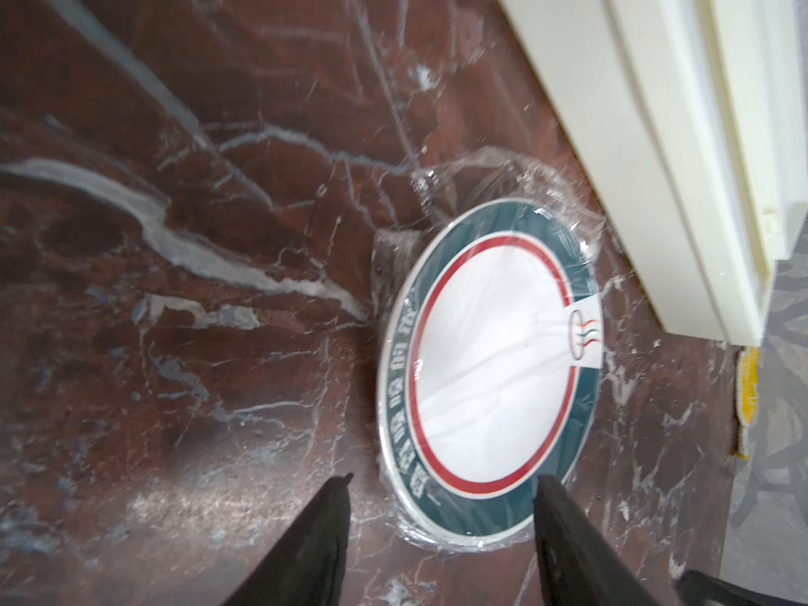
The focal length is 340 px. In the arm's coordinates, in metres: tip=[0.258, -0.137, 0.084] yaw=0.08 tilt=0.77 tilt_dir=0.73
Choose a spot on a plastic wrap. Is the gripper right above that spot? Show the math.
Plastic wrap: at (485, 289)
Spot straight below the gripper: (340, 415)
Error right in the picture ≈ 0.082 m
Error up in the picture ≈ 0.054 m
Picture right, in the arm's axes = (cos(yaw), sin(yaw)) = (cos(0.08), sin(0.08)) = (0.997, 0.080)
Picture up, in the arm's axes = (-sin(yaw), cos(yaw)) = (-0.080, 0.997)
Move = error right × picture right + error up × picture up = 0.082 × (0.997, 0.080) + 0.054 × (-0.080, 0.997) = (0.077, 0.060) m
Goal = tip + move = (0.258, -0.137) + (0.077, 0.060) = (0.335, -0.077) m
Length of the move = √(0.077² + 0.060²) = 0.098 m
Lined up (within 0.02 m)? 0.098 ≥ 0.02, so no
